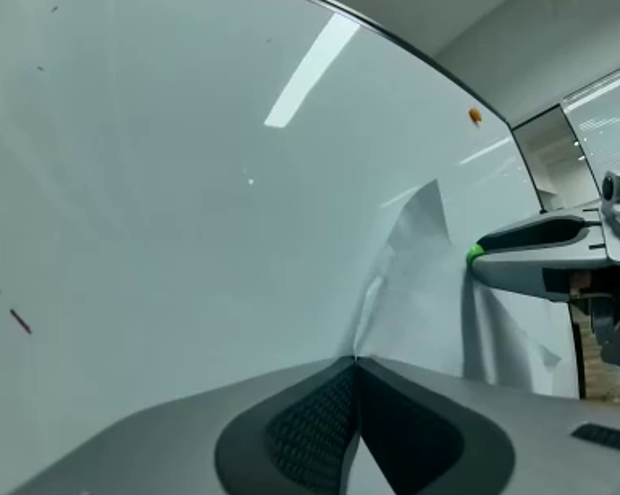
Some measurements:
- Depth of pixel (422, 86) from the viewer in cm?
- approx. 23.0 centimetres
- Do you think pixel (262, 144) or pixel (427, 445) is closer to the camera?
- pixel (427, 445)
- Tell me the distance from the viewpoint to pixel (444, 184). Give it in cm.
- approx. 19.3 centimetres
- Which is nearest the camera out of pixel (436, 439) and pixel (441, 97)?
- pixel (436, 439)
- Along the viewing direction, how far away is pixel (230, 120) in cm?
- approx. 11.2 centimetres
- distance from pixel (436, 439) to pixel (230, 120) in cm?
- approx. 15.4 centimetres
